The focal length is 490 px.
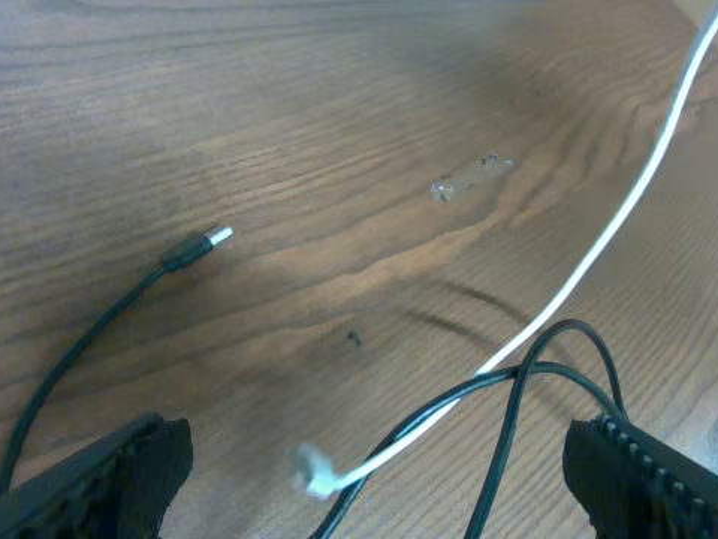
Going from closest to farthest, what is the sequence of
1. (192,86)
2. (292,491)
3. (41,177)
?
(292,491) < (41,177) < (192,86)

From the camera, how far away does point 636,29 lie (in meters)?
0.538

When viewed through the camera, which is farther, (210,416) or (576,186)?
(576,186)

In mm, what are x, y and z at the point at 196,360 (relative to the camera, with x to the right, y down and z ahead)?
(-73, 41, 223)

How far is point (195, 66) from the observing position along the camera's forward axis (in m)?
0.300

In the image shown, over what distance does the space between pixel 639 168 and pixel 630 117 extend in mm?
66

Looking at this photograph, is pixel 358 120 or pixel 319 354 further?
pixel 358 120

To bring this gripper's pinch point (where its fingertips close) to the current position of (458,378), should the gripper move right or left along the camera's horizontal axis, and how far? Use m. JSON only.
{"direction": "right", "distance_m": 0.051}

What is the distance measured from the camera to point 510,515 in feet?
0.775

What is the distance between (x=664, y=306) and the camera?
1.125 feet

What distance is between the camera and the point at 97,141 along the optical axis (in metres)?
0.256

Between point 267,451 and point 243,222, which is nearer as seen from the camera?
point 267,451

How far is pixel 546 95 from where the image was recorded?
41.4 centimetres

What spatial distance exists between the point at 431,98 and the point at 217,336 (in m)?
0.238

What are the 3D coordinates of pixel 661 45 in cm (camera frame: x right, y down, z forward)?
(35.1, -25.9, 54.1)

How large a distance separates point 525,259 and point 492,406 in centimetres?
10.5

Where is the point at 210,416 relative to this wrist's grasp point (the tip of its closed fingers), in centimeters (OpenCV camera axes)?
(-6.8, 3.0, 11.9)

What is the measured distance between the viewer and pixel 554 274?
32.0 cm

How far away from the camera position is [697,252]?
386 mm

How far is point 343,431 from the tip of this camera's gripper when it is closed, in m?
0.141

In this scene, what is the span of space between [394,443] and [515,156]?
23.6 centimetres

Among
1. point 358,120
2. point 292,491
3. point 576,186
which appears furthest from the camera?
point 576,186

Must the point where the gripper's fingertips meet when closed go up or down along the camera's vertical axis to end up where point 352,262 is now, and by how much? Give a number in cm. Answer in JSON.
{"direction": "up", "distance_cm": 3.8}

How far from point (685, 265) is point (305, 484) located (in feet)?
1.115

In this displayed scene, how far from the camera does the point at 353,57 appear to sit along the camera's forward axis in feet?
1.153

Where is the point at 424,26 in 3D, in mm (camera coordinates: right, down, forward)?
(54, -201, 398)

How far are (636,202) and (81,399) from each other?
0.402 meters
